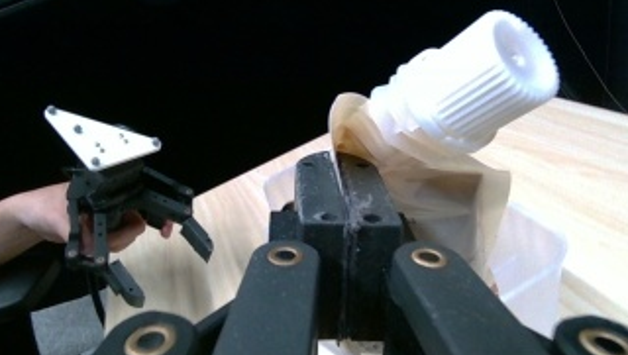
Looking through the camera, the surface at (154, 202) is about 0.392 m away.
Of the surface at (375, 301) and the surface at (568, 304), the one with the larger depth is the surface at (568, 304).
From the camera, the surface at (226, 214) is more distant than the surface at (360, 263) by 0.478 m.
